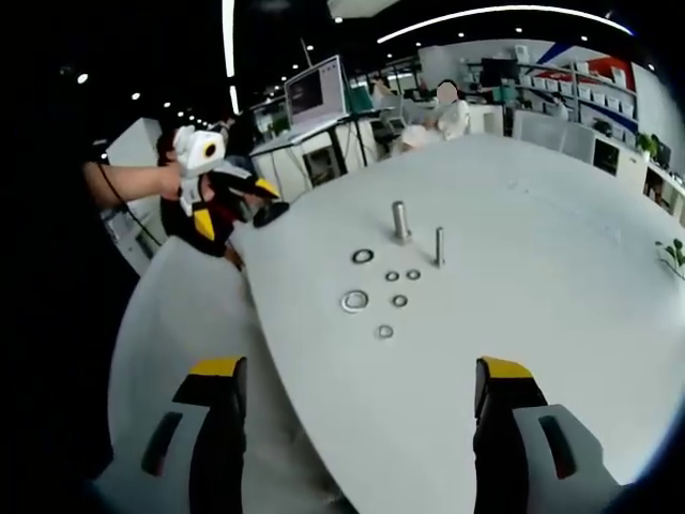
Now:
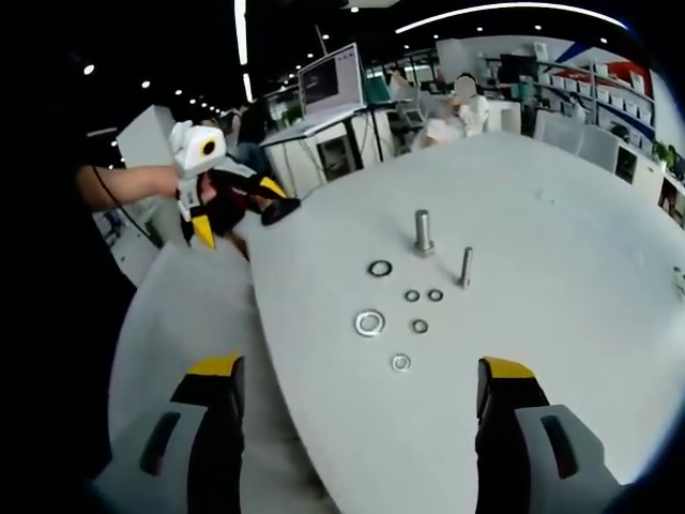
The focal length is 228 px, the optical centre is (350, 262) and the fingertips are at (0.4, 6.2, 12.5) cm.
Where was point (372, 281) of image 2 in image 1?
[356, 266]
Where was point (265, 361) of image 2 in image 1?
[265, 356]
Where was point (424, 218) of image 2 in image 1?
[400, 209]
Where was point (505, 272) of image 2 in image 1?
[478, 252]
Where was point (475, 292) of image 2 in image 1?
[450, 272]
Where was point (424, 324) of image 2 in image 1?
[403, 299]
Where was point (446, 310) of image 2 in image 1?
[424, 286]
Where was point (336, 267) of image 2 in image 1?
[324, 257]
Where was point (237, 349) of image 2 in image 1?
[237, 348]
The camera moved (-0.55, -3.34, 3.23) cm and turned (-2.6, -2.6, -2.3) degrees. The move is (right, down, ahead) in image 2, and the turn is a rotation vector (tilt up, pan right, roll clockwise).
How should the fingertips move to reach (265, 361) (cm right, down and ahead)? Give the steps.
Same point in image 1: (265, 356)
Lens distortion: too large to triangulate
Depth by eye ≈ 25.7 cm
Right of the camera ≈ -10.7 cm
Down from the camera ≈ 12.6 cm
Offset = (right, down, depth) - fingertips = (-10.7, 12.6, 25.7) - (0.4, 6.2, 12.5) = (-11.1, 6.4, 13.2) cm
Would closing now pinch that exact spot? no
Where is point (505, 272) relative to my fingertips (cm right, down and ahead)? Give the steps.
Same point in image 1: (478, 252)
Lens distortion: too large to triangulate
Depth by eye ≈ 25.5 cm
Right of the camera ≈ 20.9 cm
Down from the camera ≈ 1.4 cm
Offset = (right, down, depth) - fingertips = (20.9, 1.4, 25.5) - (0.4, 6.2, 12.5) = (20.5, -4.8, 13.0) cm
Would closing now pinch that exact spot? no
